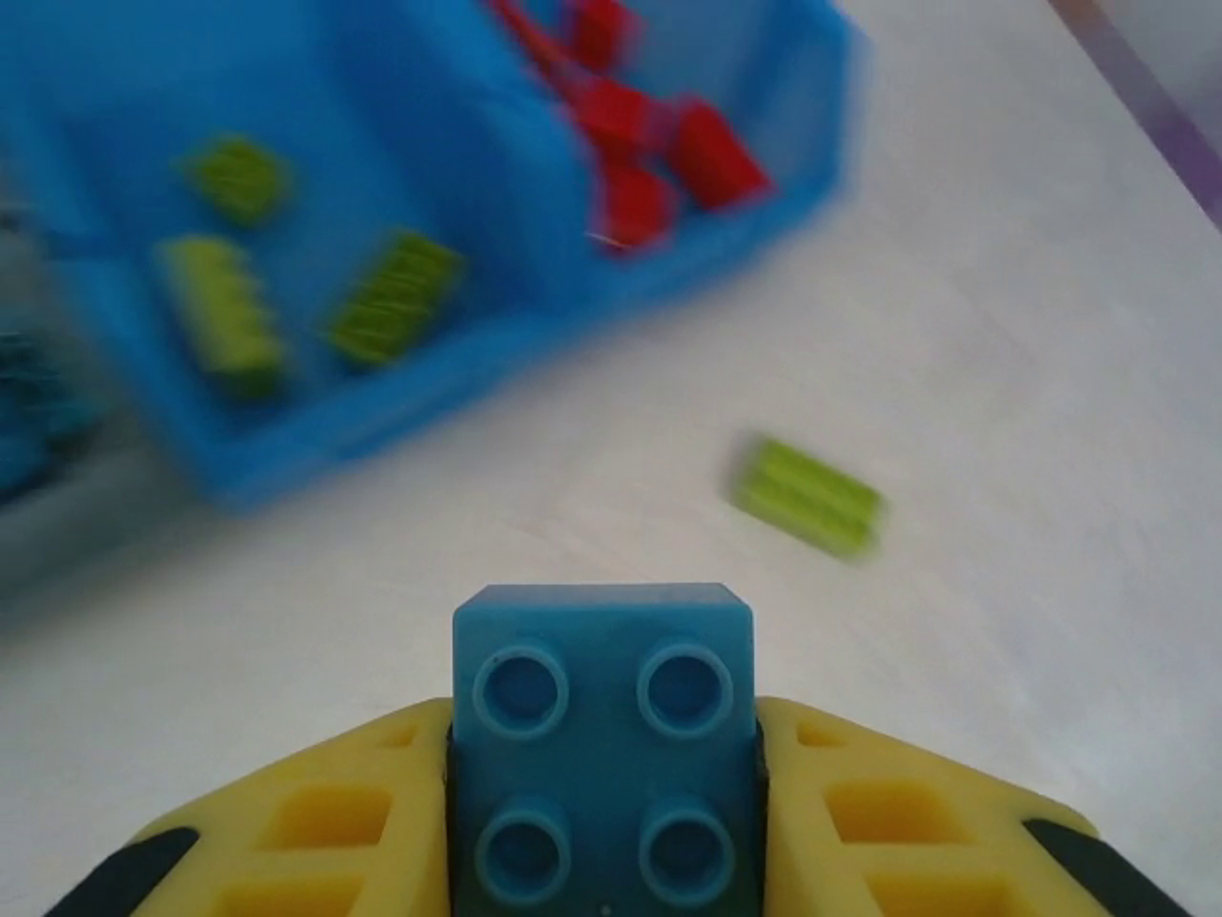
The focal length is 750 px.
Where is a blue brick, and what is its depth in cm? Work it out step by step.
Position in the image: (604, 801)
Edges: (451, 750), (755, 750)
Size in the image = 755 - 451 = 304 px
Real size ≈ 3.1 cm
Distance = focal length · real size / size in the image = 750 · 3.1 / 304 = 7.6 cm
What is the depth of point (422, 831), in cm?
6.1
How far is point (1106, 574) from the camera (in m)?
0.375
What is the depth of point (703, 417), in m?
0.361
